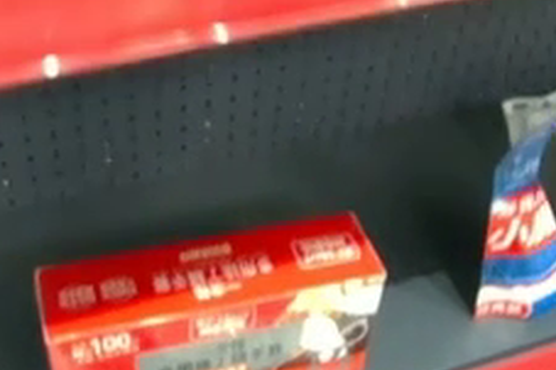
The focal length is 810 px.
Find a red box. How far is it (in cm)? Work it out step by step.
Position in the image: (211, 327)
Edge pixels: (47, 354), (384, 287)
Apparent size = √((384 − 47)² + (354 − 287)²) = 344 px
True size ≈ 23.8 cm
Distance from the camera = focal length × true size / apparent size = 810 × 23.8 / 344 = 56.0 cm
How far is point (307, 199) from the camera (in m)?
0.793
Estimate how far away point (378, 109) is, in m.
0.858
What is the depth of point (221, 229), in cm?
77.1
